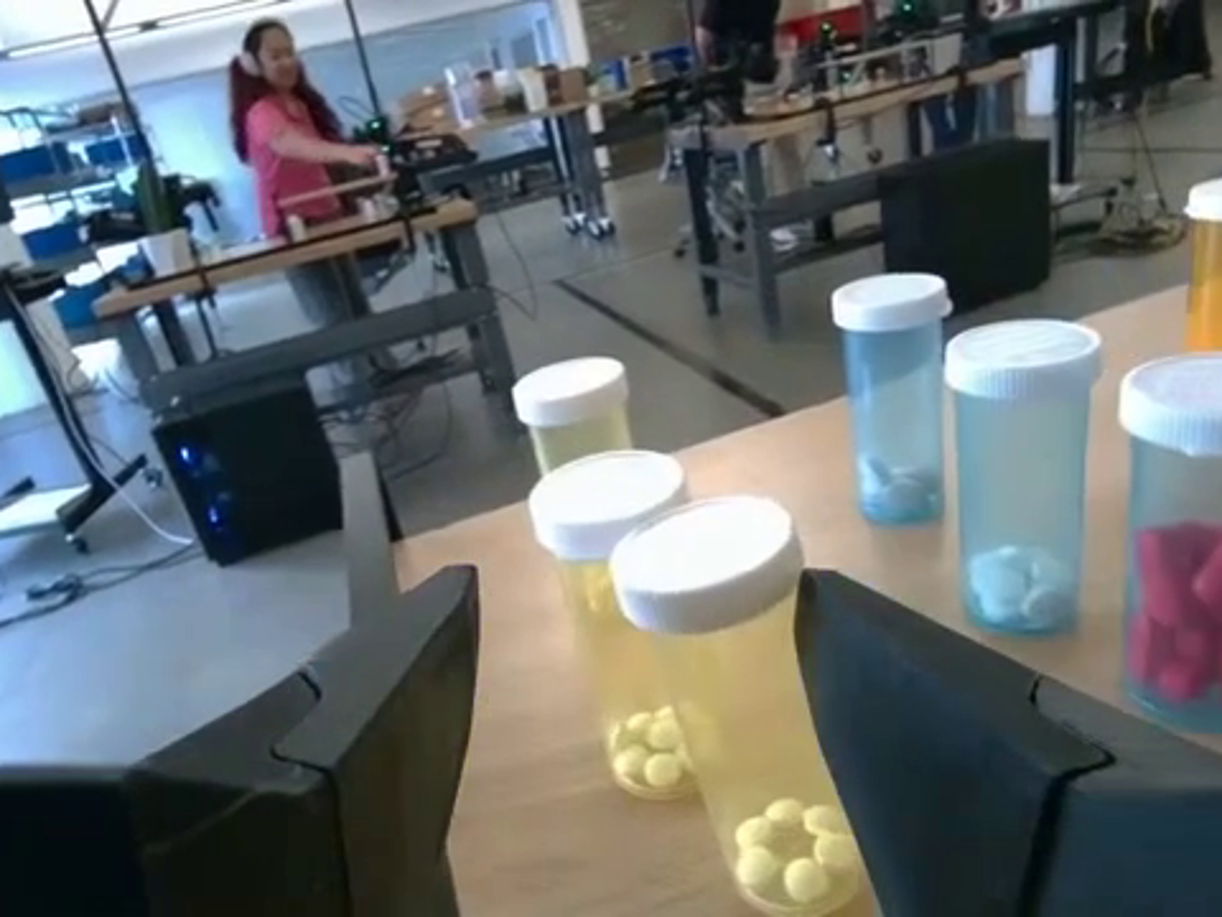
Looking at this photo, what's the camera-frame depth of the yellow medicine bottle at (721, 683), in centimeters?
around 10.9 cm
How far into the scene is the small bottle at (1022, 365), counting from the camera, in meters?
around 0.152 m
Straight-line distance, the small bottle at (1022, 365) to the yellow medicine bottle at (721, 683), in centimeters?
around 9.0 cm
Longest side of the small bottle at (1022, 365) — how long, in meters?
around 0.065 m
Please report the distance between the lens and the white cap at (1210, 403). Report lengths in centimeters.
around 12.4 cm
